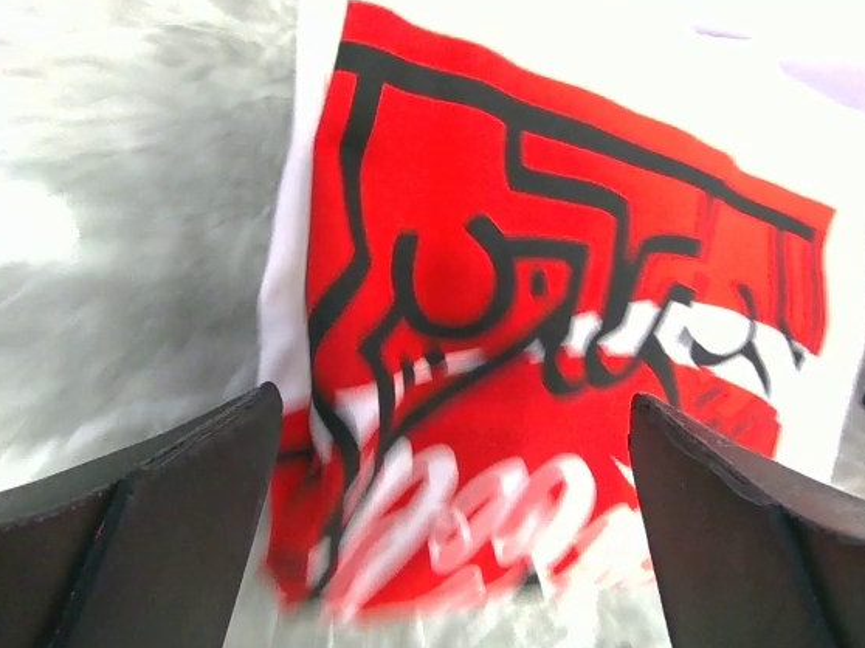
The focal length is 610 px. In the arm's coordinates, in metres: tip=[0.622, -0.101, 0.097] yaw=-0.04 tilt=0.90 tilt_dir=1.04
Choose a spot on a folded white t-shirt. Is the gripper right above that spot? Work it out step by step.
Folded white t-shirt: at (572, 313)
Spot straight below the gripper: (400, 381)
Gap right in the image: about 0.056 m
Gap up in the image: about 0.018 m
Image right, in the arm's axes = (cos(yaw), sin(yaw)) = (cos(-0.04), sin(-0.04)) = (0.999, -0.040)
Image up, in the arm's axes = (-sin(yaw), cos(yaw)) = (0.040, 0.999)
Move = gap right * image right + gap up * image up = 0.056 * (0.999, -0.040) + 0.018 * (0.040, 0.999) = (0.057, 0.016) m
Target = tip + move = (0.622, -0.101) + (0.057, 0.016) = (0.679, -0.085) m
Length of the move = sqrt(0.057^2 + 0.016^2) = 0.059 m
Lined up (within 0.02 m)? 0.059 >= 0.02, so no
